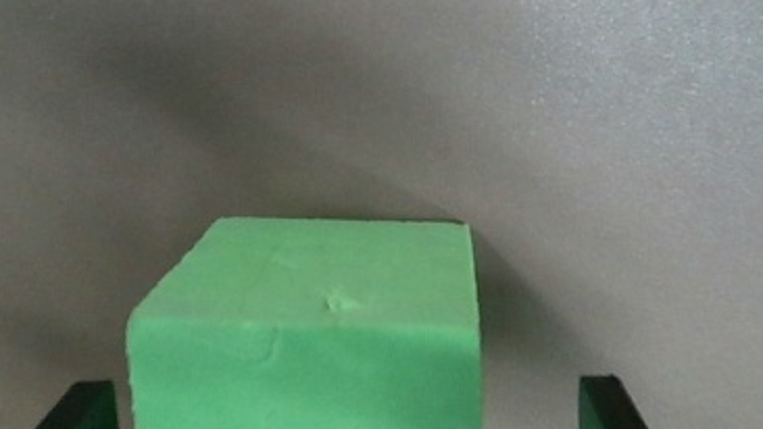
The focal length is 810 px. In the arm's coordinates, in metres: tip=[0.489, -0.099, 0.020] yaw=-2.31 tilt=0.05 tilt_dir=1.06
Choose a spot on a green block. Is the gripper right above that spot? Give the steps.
Green block: pixel (307, 352)
Where the gripper would land: (350, 390)
Offset right in the picture ≈ -0.002 m
Offset up in the picture ≈ 0.023 m
Picture right, in the arm's axes = (cos(yaw), sin(yaw)) = (cos(-2.31), sin(-2.31)) = (-0.674, -0.739)
Picture up, in the arm's axes = (-sin(yaw), cos(yaw)) = (0.739, -0.674)
Move = offset right · picture right + offset up · picture up = -0.002 · (-0.674, -0.739) + 0.023 · (0.739, -0.674) = (0.018, -0.014) m
New position = tip + move = (0.489, -0.099) + (0.018, -0.014) = (0.507, -0.113) m
Distance to move = √(0.018² + (-0.014)²) = 0.023 m
Lined up (within 0.02 m)? 0.023 ≥ 0.02, so no
